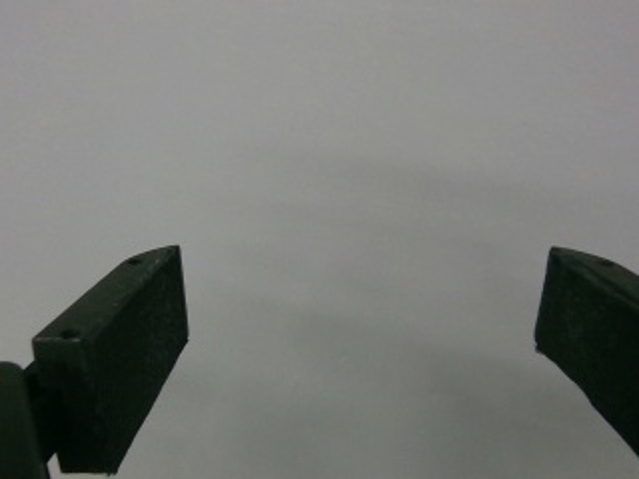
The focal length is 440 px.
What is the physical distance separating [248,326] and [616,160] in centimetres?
14.9

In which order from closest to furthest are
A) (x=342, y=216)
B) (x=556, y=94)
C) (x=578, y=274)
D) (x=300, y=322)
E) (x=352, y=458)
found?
(x=578, y=274), (x=352, y=458), (x=300, y=322), (x=342, y=216), (x=556, y=94)

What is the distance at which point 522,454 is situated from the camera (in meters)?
0.11

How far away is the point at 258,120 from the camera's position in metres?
0.19

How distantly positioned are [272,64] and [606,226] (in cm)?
15.7

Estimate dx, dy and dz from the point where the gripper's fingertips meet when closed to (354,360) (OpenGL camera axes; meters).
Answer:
(0.000, -0.029, -0.013)

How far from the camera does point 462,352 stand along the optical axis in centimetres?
12.5

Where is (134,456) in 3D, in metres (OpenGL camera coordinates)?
(-0.049, -0.057, -0.114)

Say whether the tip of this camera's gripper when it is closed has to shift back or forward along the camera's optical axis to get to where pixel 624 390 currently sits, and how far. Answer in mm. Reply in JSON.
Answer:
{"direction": "back", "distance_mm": 40}

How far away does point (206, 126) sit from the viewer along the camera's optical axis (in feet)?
0.61

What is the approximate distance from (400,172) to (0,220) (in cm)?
15.2

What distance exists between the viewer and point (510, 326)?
0.422 ft

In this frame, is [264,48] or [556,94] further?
[264,48]

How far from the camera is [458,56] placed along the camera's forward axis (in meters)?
0.20

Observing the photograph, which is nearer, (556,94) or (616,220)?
(616,220)

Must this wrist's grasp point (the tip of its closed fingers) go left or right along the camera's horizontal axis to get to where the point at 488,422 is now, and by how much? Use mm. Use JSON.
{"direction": "right", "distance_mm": 35}

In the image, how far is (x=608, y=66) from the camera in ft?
0.64

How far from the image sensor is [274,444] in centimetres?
11.4

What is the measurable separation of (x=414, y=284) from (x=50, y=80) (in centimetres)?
20.1

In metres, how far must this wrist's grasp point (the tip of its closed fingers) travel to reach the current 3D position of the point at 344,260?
0.03

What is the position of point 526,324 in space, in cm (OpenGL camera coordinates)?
(6.2, -2.5, -12.9)

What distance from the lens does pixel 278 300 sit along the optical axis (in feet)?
0.45

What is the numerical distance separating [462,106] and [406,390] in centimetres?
12.4

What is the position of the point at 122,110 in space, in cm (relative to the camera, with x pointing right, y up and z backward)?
(-8.9, 5.8, -19.6)

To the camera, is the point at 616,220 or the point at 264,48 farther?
the point at 264,48

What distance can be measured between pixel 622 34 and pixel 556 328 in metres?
0.19

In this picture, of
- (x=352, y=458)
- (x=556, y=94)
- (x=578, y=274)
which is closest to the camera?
(x=578, y=274)
